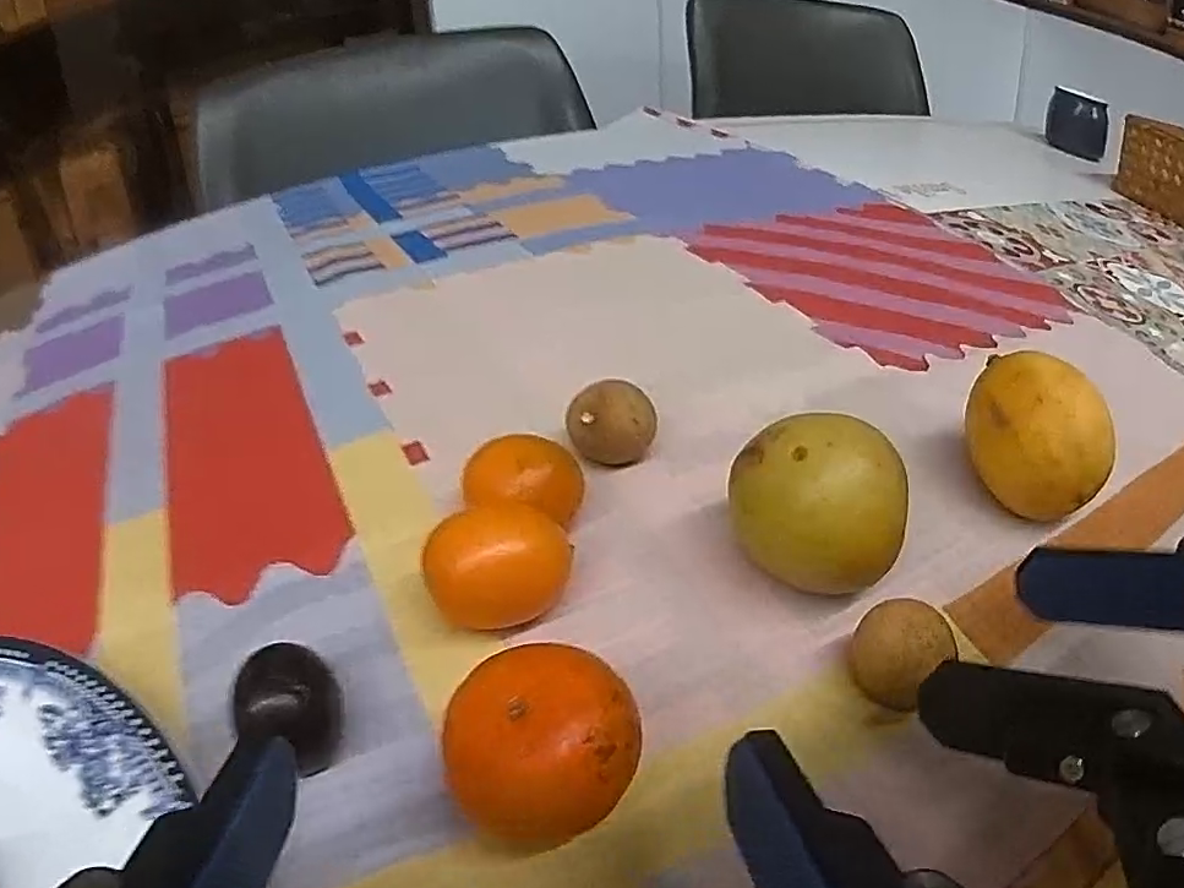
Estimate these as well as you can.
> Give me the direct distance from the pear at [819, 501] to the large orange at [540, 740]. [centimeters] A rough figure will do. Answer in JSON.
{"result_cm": 9}
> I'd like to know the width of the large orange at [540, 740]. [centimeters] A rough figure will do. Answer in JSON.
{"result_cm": 4}
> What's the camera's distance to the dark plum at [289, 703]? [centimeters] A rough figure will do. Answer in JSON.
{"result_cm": 16}
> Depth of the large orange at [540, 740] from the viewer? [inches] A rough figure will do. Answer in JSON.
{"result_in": 5}
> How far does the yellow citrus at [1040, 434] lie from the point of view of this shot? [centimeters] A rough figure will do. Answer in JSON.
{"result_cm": 19}
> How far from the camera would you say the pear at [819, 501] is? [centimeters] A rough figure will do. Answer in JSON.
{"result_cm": 17}
